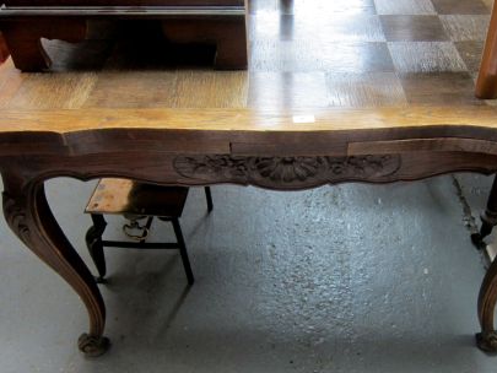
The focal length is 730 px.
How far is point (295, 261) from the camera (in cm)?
187.9
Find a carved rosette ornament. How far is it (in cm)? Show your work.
Pixel: (286, 169)
Endpoints: (176, 169), (399, 167)
Span in pixels = √((399 - 176)² + (169 - 167)²) = 223 px
Real span ≈ 39.2 cm
Depth = focal length × real span / span in pixels = 730 × 39.2 / 223 = 128.3 cm
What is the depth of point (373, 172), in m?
1.294
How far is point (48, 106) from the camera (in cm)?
123.8
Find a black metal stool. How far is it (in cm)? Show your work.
Pixel: (134, 212)
Endpoints: (93, 221), (212, 209)
Span in pixels = √((212 - 93)² + (221 - 209)²) = 120 px
Real span ≈ 27.3 cm
Depth = focal length × real span / span in pixels = 730 × 27.3 / 120 = 166.1 cm
